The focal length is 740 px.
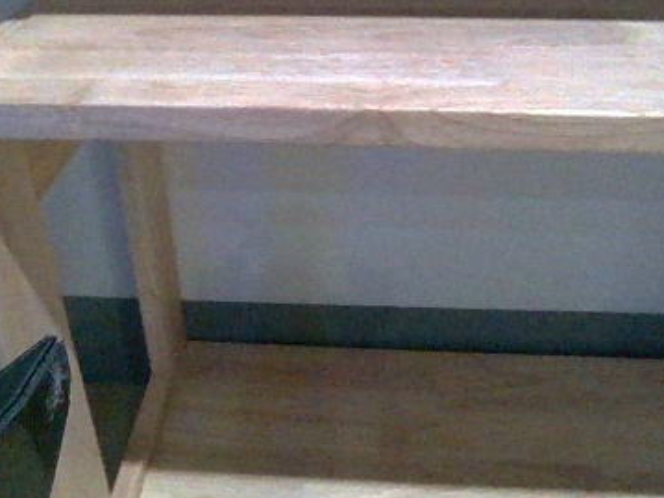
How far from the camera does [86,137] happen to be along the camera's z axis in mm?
288

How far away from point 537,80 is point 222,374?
1.628 ft

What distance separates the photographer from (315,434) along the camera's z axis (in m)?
0.68

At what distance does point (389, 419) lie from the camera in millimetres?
691

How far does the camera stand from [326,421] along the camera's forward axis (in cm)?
68.7

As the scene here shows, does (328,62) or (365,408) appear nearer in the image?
(328,62)

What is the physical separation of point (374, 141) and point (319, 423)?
0.45 metres

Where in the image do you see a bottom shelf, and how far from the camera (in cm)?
(454,491), 63.6 cm

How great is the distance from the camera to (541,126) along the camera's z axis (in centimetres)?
28.1

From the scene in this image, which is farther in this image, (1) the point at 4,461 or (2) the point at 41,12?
(2) the point at 41,12

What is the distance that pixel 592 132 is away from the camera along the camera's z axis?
282 mm

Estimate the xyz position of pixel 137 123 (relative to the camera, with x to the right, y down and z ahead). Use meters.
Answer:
(-0.076, -0.049, 0.284)

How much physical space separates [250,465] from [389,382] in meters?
0.16

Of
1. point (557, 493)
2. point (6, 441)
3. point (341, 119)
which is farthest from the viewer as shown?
point (557, 493)

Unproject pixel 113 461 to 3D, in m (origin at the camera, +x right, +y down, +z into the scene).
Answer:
(-0.199, 0.193, 0.676)

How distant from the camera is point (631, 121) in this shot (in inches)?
10.97

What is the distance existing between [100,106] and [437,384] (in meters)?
0.51

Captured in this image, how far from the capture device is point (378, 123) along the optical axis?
28.1cm
